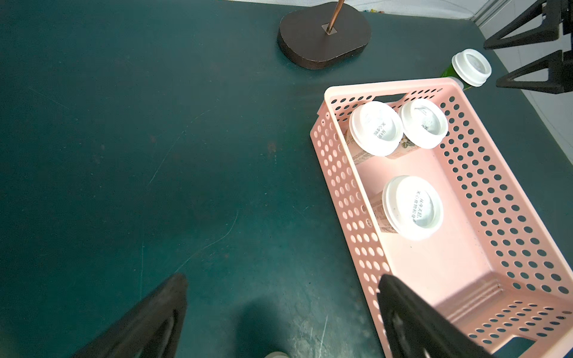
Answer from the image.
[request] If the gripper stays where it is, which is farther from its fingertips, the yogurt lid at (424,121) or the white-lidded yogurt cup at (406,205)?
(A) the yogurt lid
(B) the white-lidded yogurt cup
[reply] A
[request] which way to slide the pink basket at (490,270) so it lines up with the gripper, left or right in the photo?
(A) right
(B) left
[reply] B
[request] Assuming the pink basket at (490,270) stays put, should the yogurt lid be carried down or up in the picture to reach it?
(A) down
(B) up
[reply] A
